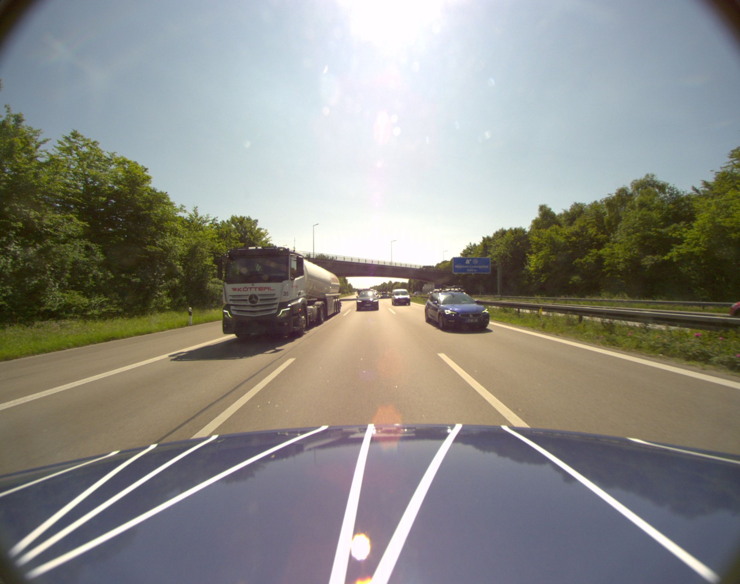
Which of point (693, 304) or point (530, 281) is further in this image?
point (530, 281)

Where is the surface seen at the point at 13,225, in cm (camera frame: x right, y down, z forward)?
(-1461, -281, 1062)

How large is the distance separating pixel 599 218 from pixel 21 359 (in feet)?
191

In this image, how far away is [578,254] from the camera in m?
38.7

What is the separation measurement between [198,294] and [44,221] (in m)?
9.97

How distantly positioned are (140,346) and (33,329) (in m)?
5.25

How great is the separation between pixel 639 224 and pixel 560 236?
12.5 metres

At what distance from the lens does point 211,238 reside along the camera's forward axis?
23869 millimetres

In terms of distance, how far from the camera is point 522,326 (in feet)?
35.6

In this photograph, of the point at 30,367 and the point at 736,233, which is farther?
the point at 736,233

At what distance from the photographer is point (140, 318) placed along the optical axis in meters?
15.4

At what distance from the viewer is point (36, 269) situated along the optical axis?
10862 millimetres

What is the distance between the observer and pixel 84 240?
1382 cm

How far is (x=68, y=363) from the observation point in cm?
723

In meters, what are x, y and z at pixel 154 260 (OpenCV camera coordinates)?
(-14.74, -2.35, 17.61)

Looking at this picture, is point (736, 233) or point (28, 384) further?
point (736, 233)

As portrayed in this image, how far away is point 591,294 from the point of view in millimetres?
34497

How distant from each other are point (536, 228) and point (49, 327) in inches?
2618

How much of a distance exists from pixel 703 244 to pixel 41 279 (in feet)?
147

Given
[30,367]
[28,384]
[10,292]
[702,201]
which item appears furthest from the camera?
[702,201]

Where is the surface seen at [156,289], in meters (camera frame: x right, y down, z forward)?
(-13.93, -0.37, 16.88)

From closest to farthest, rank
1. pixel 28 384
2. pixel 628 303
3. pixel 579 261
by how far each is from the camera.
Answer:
pixel 28 384 < pixel 628 303 < pixel 579 261

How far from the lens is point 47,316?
11.4m
